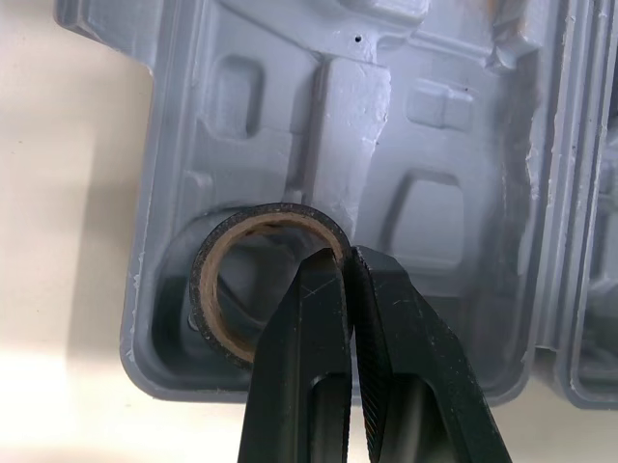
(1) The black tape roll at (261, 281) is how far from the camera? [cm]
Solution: 10.6 centimetres
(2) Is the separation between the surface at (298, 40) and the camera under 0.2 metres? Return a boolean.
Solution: true
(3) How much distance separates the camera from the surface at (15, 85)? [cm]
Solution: 9.8 centimetres
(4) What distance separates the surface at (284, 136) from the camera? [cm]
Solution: 11.0 centimetres
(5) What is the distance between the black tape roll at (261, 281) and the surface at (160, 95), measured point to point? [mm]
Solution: 54 millimetres
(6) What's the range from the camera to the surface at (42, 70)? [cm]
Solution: 10.0 centimetres
